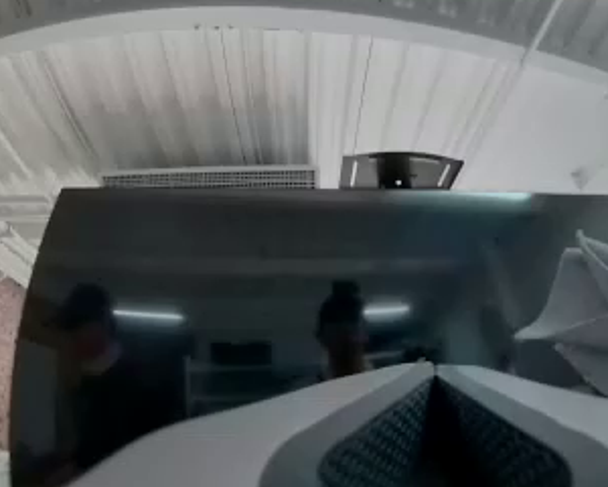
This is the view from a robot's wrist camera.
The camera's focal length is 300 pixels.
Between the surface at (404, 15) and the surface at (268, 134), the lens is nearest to the surface at (404, 15).
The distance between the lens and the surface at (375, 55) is 1.54 m.
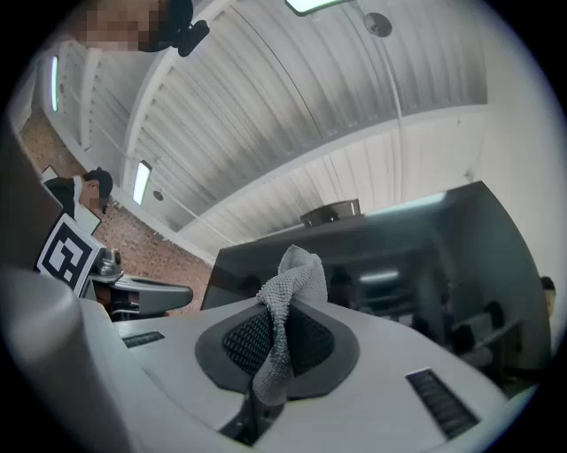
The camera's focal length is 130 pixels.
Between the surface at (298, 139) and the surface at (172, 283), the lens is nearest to the surface at (298, 139).
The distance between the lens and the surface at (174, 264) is 2.77 m.
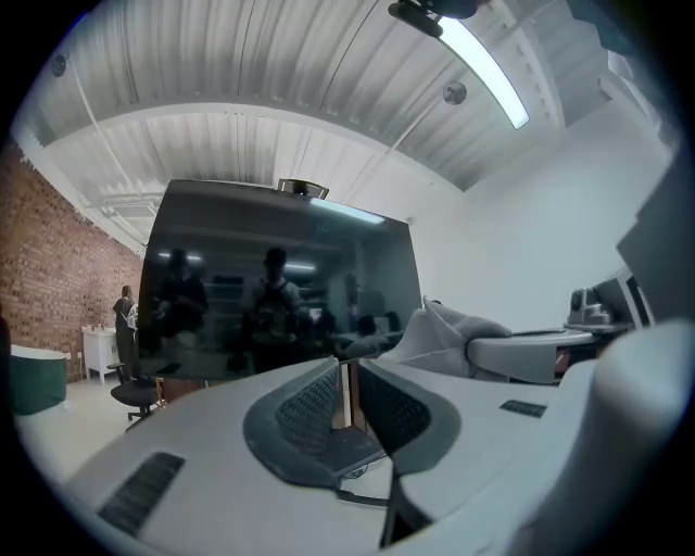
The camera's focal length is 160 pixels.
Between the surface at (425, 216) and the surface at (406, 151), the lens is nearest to the surface at (406, 151).
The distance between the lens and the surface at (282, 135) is 1.44 m.
